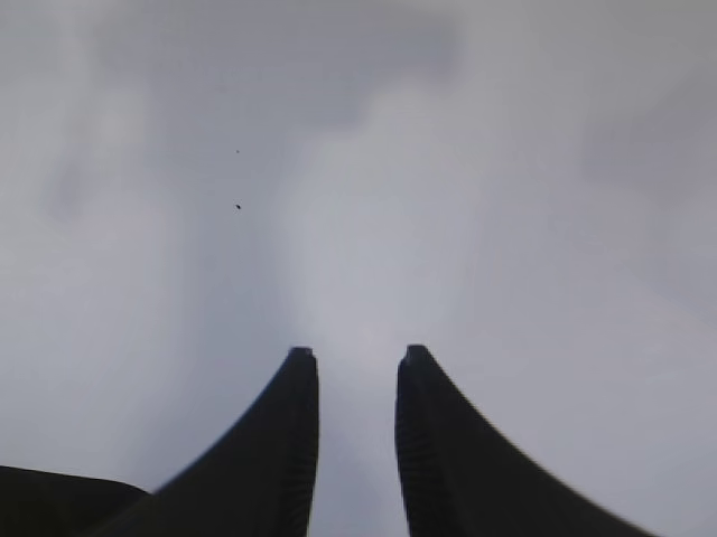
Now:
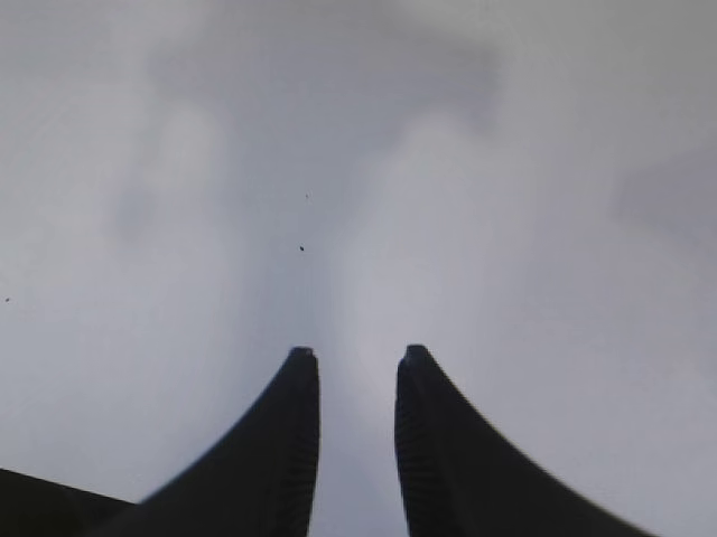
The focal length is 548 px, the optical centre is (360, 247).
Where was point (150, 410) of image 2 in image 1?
[103, 387]
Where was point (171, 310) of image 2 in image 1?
[112, 284]
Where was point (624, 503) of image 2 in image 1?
[584, 431]
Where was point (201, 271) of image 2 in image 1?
[138, 241]
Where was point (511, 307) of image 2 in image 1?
[460, 250]
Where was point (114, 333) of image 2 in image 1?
[55, 313]
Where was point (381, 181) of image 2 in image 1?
[317, 132]
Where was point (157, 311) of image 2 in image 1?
[97, 286]
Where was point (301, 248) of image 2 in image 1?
[237, 206]
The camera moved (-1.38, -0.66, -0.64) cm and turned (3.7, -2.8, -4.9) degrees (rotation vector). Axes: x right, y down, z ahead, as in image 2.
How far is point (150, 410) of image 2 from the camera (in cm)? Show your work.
Match in image 1: (103, 387)
Lens distortion: small
Without the rotation = (103, 387) rotated by (-3.7, 2.8, 4.9) degrees = (118, 400)
Shift in x = 118 - 150 = -32 px
Pixels from centre = 118 - 360 = -242 px
Depth = (focal length * move right - pixels from centre * move ahead) / shift = (548 * (-1.38) - (-242) * (-0.64)) / (-32) = (-756.24 - 154.88) / (-32) = -911.12 / (-32) = 28.5 cm
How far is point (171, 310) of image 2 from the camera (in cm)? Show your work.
Match in image 1: (112, 284)
Lens distortion: small
Without the rotation = (112, 284) rotated by (-3.7, 2.8, 4.9) degrees = (139, 299)
Shift in x = 139 - 171 = -32 px
Pixels from centre = 139 - 360 = -221 px
Depth = (focal length * move right - pixels from centre * move ahead) / shift = (548 * (-1.38) - (-221) * (-0.64)) / (-32) = (-756.24 - 141.44) / (-32) = -897.68 / (-32) = 28.1 cm
